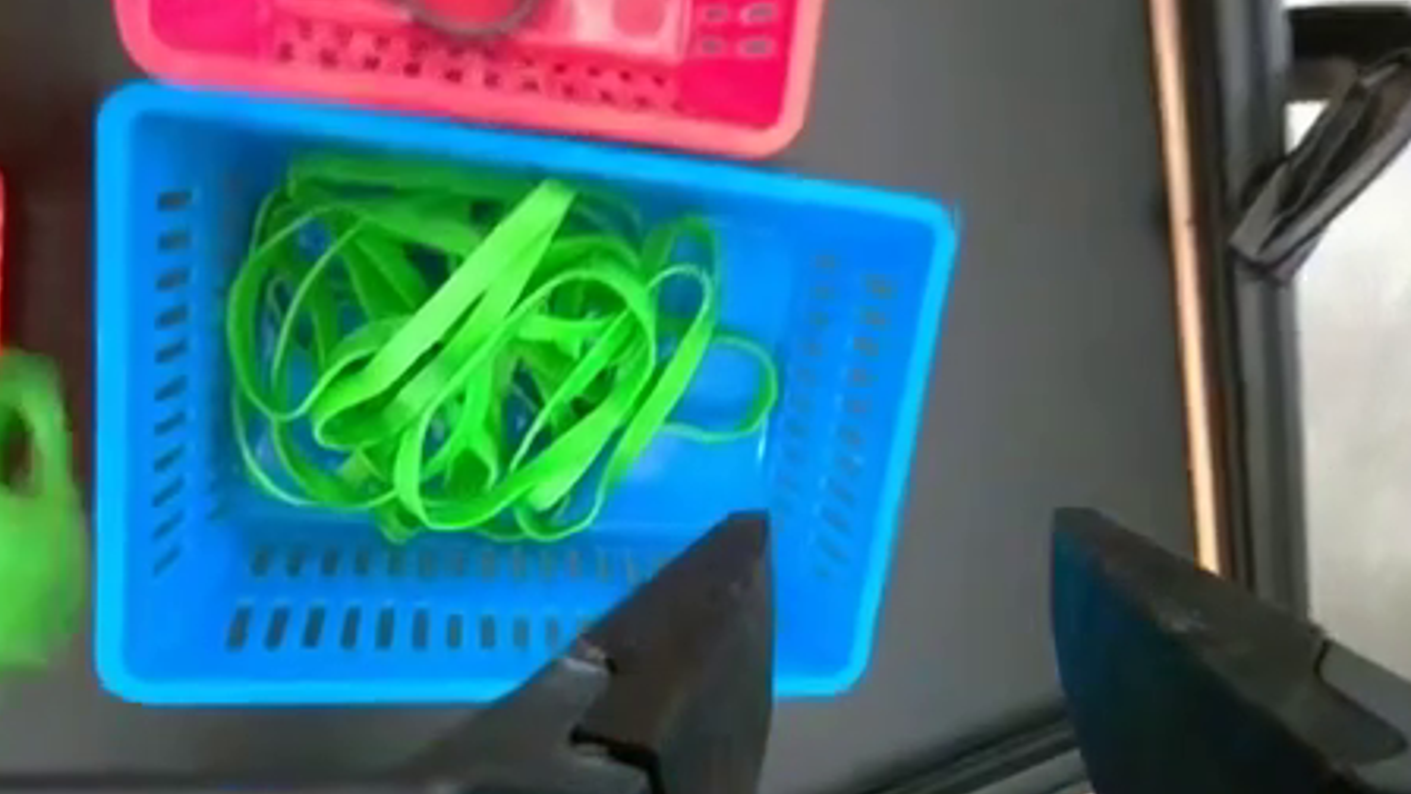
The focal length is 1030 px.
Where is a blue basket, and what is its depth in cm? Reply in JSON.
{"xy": [269, 609], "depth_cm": 21.3}
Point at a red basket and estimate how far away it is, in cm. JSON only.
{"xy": [253, 11], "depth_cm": 19.7}
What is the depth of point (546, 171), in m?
0.194
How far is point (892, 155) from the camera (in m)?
0.265
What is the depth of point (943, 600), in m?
0.306
